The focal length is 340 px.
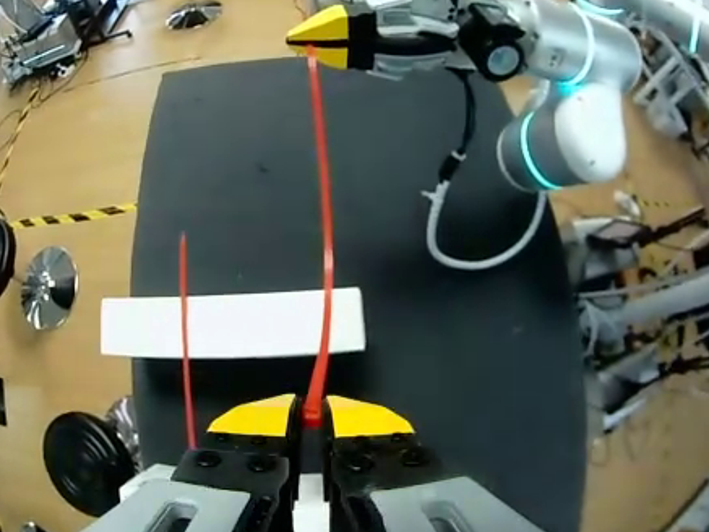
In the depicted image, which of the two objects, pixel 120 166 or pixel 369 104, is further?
pixel 120 166

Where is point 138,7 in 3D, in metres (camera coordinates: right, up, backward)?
(-1.537, 1.922, -1.613)

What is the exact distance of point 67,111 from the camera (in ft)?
4.245

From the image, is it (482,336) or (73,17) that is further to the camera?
(73,17)

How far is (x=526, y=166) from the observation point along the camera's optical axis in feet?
1.178

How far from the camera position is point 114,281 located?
112.7cm

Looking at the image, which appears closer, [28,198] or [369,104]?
[369,104]

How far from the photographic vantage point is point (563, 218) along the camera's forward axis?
1.507 metres

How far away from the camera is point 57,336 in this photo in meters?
1.017

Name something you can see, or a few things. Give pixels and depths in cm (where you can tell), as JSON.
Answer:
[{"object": "tape", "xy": [323, 223]}, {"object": "white block", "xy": [231, 323], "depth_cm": 31.4}]

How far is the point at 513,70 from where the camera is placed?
0.240m

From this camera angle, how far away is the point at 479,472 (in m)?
0.408

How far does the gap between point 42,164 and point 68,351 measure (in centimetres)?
102.8

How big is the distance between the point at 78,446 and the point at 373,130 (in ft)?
3.411

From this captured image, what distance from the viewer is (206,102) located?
0.506 m

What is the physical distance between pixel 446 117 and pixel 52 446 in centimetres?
125.5

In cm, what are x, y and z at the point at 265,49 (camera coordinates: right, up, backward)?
(-45.8, 118.0, -155.6)

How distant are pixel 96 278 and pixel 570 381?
1.552 metres
